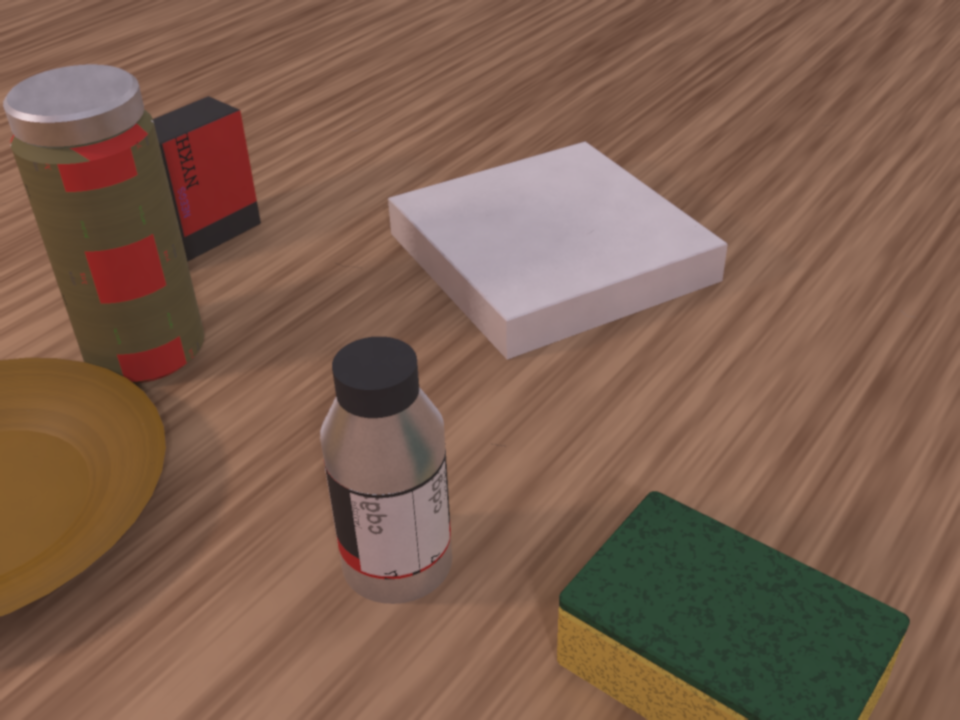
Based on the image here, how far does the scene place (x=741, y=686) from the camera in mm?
332

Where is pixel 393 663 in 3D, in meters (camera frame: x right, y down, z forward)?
(-0.033, 0.114, 0.389)

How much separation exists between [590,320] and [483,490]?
0.129m

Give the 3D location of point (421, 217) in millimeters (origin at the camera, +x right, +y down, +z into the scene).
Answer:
(-33, -81, 591)

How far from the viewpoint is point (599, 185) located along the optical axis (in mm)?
614

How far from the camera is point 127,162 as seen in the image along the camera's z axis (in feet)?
1.476

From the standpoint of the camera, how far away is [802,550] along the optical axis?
0.426 meters

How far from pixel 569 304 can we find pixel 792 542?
6.54 inches

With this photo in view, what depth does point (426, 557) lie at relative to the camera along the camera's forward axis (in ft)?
1.312

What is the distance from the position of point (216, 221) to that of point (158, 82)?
0.259 metres

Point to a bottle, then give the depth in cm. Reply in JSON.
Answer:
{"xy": [386, 473], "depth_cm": 36.5}

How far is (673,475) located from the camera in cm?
46.2

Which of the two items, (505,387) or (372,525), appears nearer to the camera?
(372,525)

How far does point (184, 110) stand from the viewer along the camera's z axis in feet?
1.939

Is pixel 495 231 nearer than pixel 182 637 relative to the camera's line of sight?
No

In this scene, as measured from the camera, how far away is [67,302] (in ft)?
1.619

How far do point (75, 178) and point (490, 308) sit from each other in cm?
20.3

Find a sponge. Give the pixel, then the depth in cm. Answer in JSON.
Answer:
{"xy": [721, 625], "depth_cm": 35.1}

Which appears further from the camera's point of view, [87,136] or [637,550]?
[87,136]
